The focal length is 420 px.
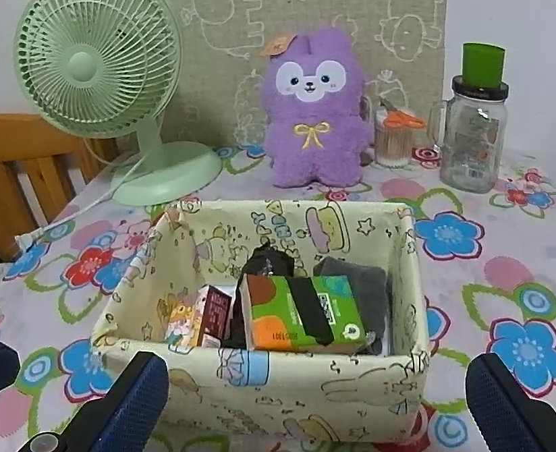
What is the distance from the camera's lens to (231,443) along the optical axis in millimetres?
262

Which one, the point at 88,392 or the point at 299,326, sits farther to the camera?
the point at 88,392

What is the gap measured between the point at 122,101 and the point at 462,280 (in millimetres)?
409

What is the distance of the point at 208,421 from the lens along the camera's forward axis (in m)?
0.25

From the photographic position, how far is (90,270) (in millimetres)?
444

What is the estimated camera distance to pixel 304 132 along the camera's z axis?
1.671 feet

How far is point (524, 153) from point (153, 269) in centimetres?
58.0

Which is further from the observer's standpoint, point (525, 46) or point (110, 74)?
point (525, 46)

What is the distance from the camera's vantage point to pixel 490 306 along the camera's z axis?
335mm

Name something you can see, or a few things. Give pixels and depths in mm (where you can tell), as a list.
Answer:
- printed board (320, 11): 538 mm
- purple plush (316, 106): 504 mm
- box (320, 390): 208 mm
- glass jar (475, 133)
- green fan (104, 72): 408 mm

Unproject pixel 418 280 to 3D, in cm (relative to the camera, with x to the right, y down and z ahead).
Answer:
(8.4, 3.3, 24.0)

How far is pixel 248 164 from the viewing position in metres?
0.62

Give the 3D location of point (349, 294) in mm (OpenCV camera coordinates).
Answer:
(48, 46, 271)

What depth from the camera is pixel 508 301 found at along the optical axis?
33.6cm

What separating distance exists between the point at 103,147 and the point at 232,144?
0.777 ft

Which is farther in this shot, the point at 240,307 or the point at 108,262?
the point at 108,262

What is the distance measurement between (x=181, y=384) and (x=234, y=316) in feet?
0.26

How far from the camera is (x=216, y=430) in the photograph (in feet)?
0.89
